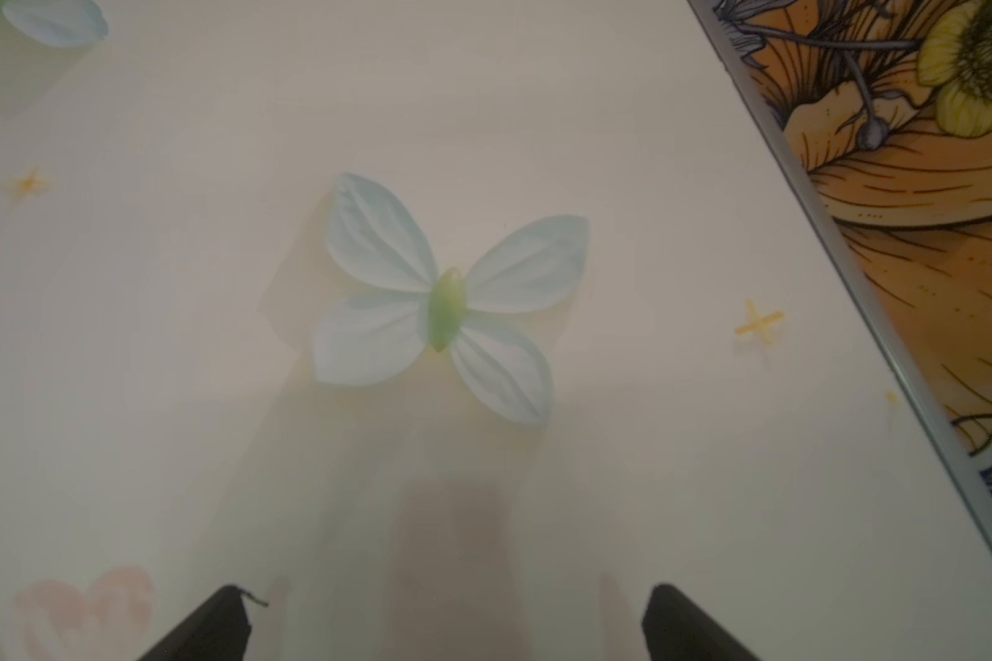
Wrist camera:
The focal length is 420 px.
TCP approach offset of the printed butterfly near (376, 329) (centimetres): 8
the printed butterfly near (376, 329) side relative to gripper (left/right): left
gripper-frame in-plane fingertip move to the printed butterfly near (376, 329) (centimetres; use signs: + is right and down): (-3, -3)
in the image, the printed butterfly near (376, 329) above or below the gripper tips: above
